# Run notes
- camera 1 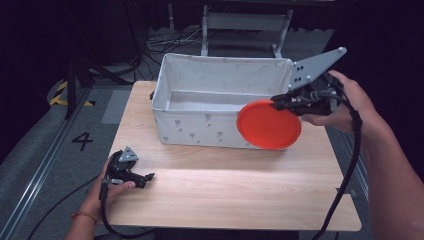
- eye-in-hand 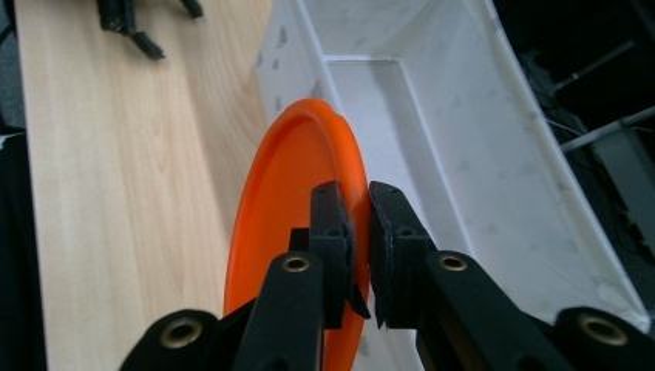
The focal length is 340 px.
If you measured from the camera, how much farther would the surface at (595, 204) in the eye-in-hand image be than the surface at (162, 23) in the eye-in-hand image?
The surface at (595, 204) in the eye-in-hand image is farther by 1278mm.

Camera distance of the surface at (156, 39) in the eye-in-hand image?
It's roughly 455mm from the lens.

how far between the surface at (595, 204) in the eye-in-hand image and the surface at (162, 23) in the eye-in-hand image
Just about 2102mm.

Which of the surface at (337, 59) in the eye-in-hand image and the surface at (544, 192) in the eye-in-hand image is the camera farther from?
Looks like the surface at (337, 59) in the eye-in-hand image.

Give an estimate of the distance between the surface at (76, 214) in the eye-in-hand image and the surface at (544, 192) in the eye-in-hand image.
It's about 542mm.

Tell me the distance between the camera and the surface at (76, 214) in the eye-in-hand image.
The depth is 358mm.

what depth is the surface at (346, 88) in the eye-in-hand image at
Around 539mm.

